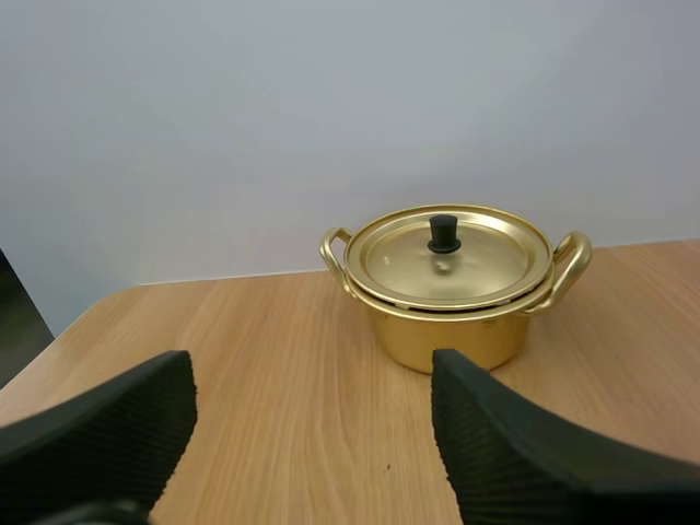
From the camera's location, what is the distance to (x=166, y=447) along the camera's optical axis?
0.101 meters

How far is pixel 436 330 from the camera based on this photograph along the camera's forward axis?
296 millimetres

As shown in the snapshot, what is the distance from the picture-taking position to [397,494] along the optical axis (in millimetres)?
246

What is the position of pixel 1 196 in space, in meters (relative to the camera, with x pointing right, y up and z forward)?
(-0.408, 0.075, 0.482)

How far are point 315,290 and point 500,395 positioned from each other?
1.283 ft

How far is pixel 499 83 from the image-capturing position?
0.412 meters

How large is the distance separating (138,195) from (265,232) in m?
0.148

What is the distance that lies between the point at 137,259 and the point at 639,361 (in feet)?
1.734

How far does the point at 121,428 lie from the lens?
8.5 cm

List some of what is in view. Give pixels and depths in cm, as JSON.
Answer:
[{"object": "golden pot", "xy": [448, 328], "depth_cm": 29.3}, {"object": "black knob", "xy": [443, 233], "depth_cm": 34.0}]

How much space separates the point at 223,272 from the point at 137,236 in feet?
0.356

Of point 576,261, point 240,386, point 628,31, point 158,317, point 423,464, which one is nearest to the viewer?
point 423,464

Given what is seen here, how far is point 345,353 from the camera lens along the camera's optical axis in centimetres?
36.7

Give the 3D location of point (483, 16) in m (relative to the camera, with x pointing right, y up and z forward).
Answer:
(0.115, 0.224, 0.385)

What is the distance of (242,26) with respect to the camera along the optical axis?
0.394 m

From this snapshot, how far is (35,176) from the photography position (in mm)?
470

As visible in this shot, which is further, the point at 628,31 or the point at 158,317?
the point at 158,317

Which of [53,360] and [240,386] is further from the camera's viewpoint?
[53,360]
